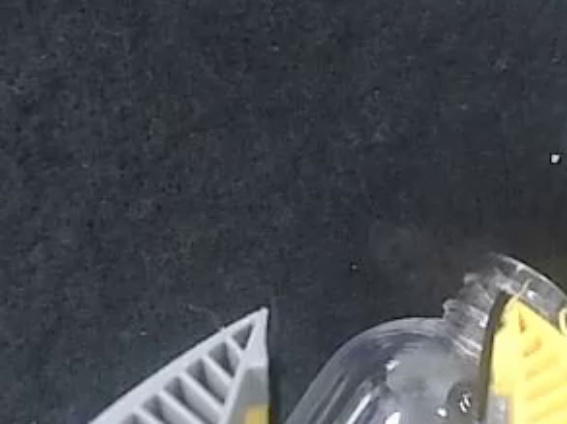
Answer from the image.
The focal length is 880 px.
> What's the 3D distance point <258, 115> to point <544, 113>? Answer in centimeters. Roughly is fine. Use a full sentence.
The distance from point <258, 115> to point <544, 113> is 6 cm.
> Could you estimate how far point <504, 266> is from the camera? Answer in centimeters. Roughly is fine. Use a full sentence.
The camera sees point <504, 266> at a depth of 17 cm.
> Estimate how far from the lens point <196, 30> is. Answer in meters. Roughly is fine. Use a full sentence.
In this image, the depth of point <196, 30> is roughly 0.19 m.
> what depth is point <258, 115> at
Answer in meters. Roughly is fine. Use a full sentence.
From the viewpoint of this photo, point <258, 115> is 0.19 m away.
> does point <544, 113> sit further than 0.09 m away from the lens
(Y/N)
Y.
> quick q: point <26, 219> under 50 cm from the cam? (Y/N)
Y.
